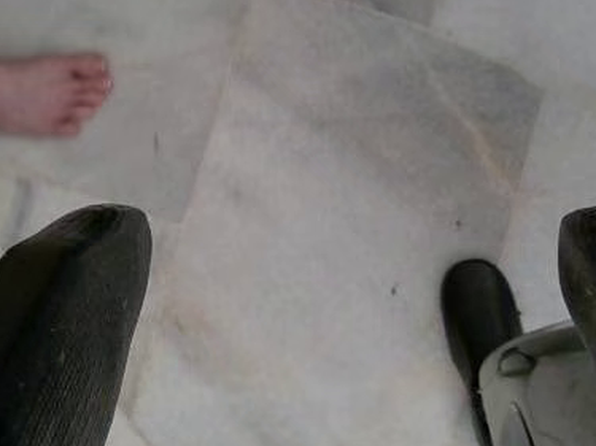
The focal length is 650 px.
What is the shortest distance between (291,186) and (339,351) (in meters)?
0.173

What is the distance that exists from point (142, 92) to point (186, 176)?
4.22 inches

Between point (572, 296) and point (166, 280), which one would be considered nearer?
point (572, 296)

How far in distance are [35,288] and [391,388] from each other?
1.991 feet

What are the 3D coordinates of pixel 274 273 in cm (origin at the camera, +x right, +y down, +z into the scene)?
(-2.4, 5.2, 66.5)

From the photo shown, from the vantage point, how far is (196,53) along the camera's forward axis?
68.5cm

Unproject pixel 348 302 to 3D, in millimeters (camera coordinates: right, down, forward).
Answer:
(52, 79, 651)

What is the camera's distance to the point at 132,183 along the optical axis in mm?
697

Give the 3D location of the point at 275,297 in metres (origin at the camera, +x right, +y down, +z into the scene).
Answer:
(-0.022, 0.076, 0.664)

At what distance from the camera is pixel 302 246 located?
25.97 inches

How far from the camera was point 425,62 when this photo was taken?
638 mm

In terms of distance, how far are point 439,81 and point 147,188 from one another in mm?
327

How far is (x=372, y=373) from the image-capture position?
64.6 centimetres

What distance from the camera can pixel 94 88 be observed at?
0.698 metres

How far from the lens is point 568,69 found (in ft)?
2.012

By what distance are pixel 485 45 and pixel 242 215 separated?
30.1cm

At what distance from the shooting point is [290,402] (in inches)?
26.04

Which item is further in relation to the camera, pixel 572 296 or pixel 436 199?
pixel 436 199

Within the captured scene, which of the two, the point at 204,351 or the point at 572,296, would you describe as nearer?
the point at 572,296

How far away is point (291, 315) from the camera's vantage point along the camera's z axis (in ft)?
2.169

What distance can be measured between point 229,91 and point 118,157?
0.143 meters
